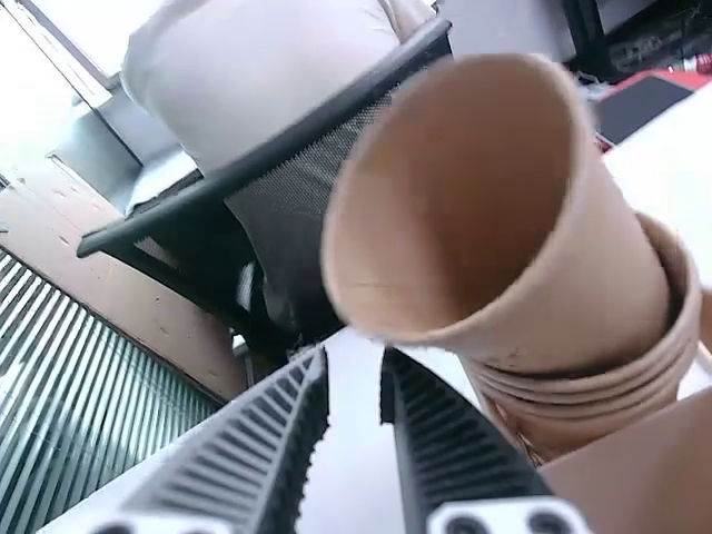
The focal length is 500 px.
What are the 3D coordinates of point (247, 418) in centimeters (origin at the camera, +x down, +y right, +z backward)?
(3.0, -1.8, -9.7)

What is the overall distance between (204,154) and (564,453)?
21.61 inches

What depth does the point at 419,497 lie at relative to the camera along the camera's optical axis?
0.264 feet

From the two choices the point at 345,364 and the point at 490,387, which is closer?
the point at 490,387

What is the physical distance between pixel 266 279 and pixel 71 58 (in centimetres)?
145.3

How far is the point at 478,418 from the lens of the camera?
96 millimetres

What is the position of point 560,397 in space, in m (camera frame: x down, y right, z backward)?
(0.035, 0.055, -0.130)

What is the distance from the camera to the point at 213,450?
0.09 m

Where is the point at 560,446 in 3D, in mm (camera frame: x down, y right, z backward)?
(54, 63, -148)

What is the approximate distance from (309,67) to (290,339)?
0.36 metres

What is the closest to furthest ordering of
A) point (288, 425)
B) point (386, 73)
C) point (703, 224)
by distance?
point (288, 425)
point (703, 224)
point (386, 73)

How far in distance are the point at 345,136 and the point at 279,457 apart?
1.732 feet

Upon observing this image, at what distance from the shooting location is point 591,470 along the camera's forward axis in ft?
0.47

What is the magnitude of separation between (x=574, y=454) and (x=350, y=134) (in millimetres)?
490

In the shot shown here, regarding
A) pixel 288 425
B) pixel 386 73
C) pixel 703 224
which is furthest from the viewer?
pixel 386 73

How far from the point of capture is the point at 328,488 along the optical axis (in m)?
0.33

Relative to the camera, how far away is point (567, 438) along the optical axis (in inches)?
5.63

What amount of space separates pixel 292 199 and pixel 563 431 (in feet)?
1.62

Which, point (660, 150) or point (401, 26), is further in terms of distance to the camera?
point (401, 26)

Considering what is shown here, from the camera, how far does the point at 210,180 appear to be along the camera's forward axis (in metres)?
0.56

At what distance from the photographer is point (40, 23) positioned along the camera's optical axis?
163.4 cm

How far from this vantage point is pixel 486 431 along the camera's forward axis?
9.3 centimetres

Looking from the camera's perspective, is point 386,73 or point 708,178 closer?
point 708,178
